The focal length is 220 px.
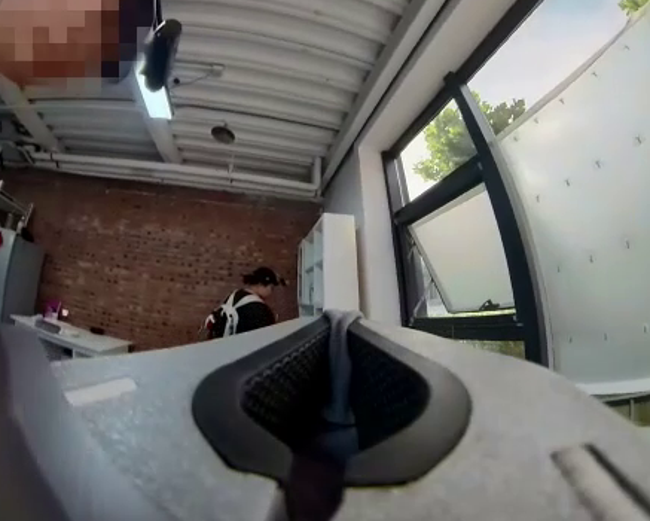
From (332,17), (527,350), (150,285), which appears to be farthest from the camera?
(150,285)

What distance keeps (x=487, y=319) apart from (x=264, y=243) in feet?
7.12

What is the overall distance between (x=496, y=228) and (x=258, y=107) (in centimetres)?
200.3

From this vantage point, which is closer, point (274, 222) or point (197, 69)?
point (197, 69)

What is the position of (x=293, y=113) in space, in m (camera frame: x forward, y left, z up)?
(1.732, 0.305, 1.282)

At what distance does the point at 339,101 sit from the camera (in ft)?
5.21

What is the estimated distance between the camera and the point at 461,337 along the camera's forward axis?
1112 millimetres

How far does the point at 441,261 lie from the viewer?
1.36 meters

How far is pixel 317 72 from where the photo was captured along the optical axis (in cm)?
130.4

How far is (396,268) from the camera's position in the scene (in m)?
1.63

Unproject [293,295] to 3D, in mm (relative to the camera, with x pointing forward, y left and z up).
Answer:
(2493, 337, -381)

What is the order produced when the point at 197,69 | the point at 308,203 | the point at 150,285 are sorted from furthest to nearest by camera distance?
1. the point at 308,203
2. the point at 150,285
3. the point at 197,69

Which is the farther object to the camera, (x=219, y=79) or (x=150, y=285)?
(x=150, y=285)

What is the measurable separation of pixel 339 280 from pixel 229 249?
1431 mm

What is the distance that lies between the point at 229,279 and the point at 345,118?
6.472 ft

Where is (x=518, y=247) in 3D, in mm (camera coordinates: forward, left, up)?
(768, -809, 14)

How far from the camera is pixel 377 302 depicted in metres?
1.55

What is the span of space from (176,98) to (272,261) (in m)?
1.84

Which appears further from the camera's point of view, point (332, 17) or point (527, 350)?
point (332, 17)

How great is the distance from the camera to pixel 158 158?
86.38 inches

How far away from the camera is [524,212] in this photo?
0.79 m

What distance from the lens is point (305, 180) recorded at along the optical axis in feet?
8.77

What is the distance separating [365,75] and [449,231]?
1324 mm
